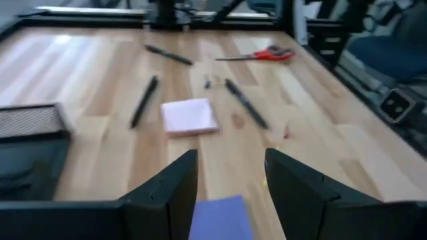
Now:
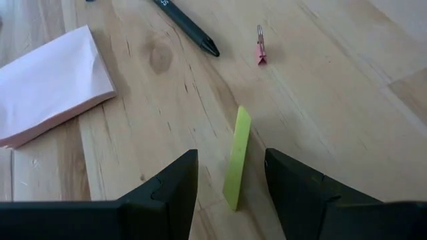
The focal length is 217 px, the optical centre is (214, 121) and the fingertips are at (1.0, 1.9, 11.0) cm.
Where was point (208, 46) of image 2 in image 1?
[262, 124]
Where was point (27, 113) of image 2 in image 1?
[178, 125]
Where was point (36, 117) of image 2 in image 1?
[183, 128]
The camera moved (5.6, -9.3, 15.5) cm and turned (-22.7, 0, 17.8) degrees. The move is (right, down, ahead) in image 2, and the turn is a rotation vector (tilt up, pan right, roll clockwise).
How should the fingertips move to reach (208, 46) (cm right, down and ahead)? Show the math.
Same point in image 1: (262, 124)
Lens distortion: small
Corrected for the turn = (262, 124) rotated by (22.7, 0, -17.8) degrees = (251, 18)
Disparity in x = 251 − 208 = 43 px
Pixels from centre = 251 − 214 = 37 px
Depth = (focal length × move right − pixels from centre × move ahead) ÷ disparity = (217 × 5.6 − 37 × 15.5) ÷ 43 = (1215.2 − 573.5) ÷ 43 = 641.7 ÷ 43 = 14.9 cm
Right of the camera = (x − centre x) × depth ÷ focal length = (208 − 214) × 14.9 ÷ 217 = -0.4 cm
Down from the camera = (y − centre y) × depth ÷ focal length = (46 − 121) × 14.9 ÷ 217 = -5.1 cm
Offset = (right, down, depth) − fingertips = (-0.4, -5.1, 14.9) − (1.0, 1.9, 11.0) = (-1.4, -7.0, 3.9) cm
Between the fingers? no
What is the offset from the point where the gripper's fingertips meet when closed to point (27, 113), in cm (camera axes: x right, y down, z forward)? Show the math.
Same point in image 1: (178, 125)
Lens distortion: small
Corrected for the turn = (178, 125) rotated by (22.7, 0, -17.8) degrees = (165, 48)
Disparity in x = 165 − 27 = 138 px
Pixels from centre = 165 − 214 = -49 px
Depth = (focal length × move right − pixels from centre × move ahead) ÷ disparity = (217 × 5.6 − (-49) × 15.5) ÷ 138 = (1215.2 − (-759.5)) ÷ 138 = 1974.7 ÷ 138 = 14.3 cm
Right of the camera ≈ -12.6 cm
Down from the camera ≈ -0.6 cm
Offset = (right, down, depth) − fingertips = (-12.6, -0.6, 14.3) − (1.0, 1.9, 11.0) = (-13.6, -2.5, 3.3) cm
Between the fingers? no
